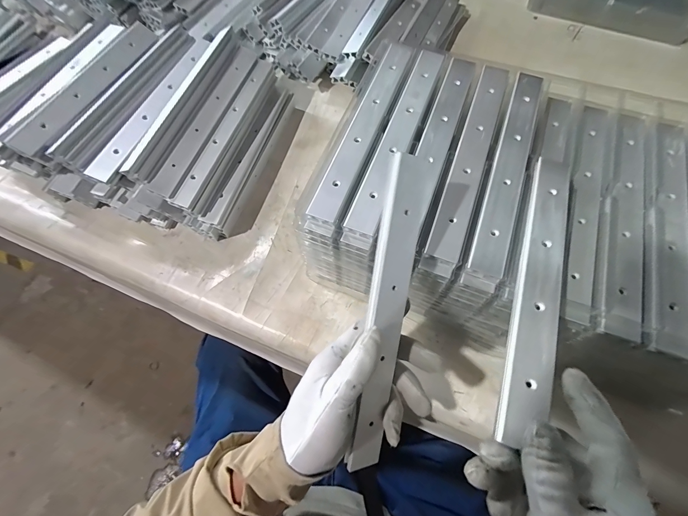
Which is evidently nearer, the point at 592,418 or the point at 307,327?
the point at 592,418

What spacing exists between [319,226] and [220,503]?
23.9cm

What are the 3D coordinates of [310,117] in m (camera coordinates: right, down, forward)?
(-0.055, -0.230, 0.516)

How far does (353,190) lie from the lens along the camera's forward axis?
0.309 m

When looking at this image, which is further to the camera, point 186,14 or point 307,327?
point 186,14

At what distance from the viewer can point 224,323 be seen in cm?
40.0

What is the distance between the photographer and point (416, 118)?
1.117 feet

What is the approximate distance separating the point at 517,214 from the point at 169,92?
438 mm

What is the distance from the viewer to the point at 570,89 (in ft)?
1.155

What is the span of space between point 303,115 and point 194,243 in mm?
269

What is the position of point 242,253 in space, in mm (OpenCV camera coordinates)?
(-135, -6, 418)

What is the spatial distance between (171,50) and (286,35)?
0.182 metres

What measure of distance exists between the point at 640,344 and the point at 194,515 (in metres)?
0.381

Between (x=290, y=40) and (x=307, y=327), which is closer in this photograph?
(x=307, y=327)

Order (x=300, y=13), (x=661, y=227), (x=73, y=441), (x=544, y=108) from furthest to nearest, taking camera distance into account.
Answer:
(x=73, y=441) > (x=300, y=13) > (x=544, y=108) > (x=661, y=227)

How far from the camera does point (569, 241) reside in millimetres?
290

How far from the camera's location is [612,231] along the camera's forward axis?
29.6 centimetres

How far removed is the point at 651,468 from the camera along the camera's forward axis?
311mm

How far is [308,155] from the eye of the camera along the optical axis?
485 mm

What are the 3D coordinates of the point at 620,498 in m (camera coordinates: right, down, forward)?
(0.157, 0.137, 0.179)

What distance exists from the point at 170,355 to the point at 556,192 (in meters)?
1.099

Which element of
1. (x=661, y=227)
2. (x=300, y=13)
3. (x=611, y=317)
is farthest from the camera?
(x=300, y=13)

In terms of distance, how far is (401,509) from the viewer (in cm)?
41.4
